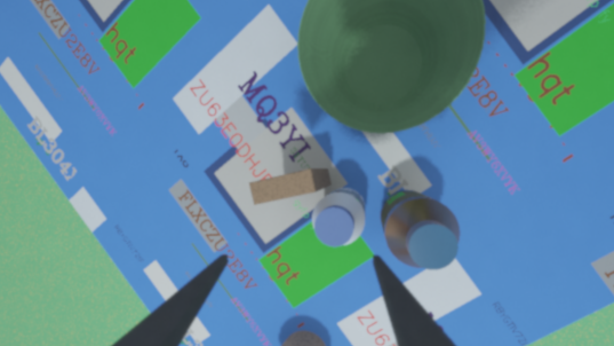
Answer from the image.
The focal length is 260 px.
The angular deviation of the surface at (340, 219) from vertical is 90°.
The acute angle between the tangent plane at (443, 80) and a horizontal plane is 57°.
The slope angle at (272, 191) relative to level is 0°.
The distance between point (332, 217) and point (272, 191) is 2.0 inches.
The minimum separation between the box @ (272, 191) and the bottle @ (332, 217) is 0.3 inches.
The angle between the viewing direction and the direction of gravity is 13°.
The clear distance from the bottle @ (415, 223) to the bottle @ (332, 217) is 0.6 inches.
